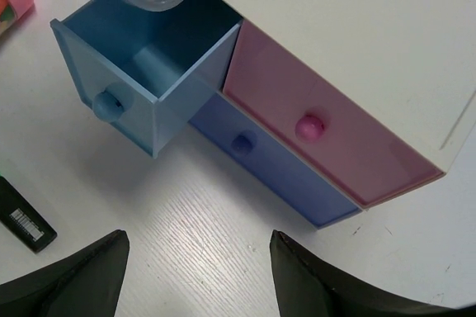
* **nearer to end effector the pink drawer at (306, 113) vs the blue drawer at (220, 121):** The pink drawer
